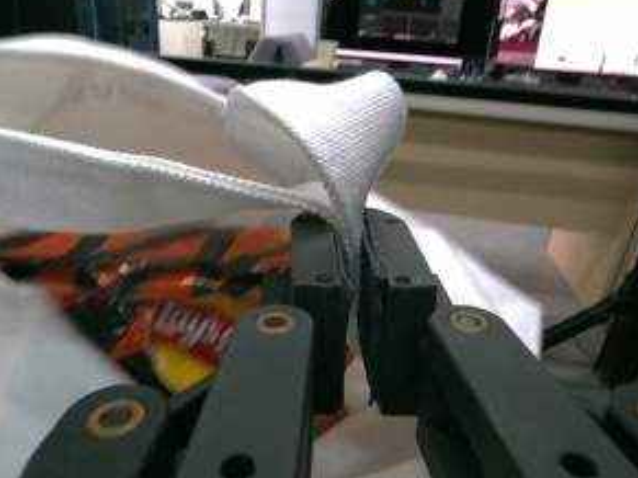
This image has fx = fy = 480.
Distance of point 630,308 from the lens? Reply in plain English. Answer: About 1.30 m.
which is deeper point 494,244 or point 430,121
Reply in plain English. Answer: Point 494,244.
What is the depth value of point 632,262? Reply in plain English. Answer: Estimated at 1.61 m.
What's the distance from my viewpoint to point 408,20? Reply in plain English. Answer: Point 408,20 sits about 1.72 m away.
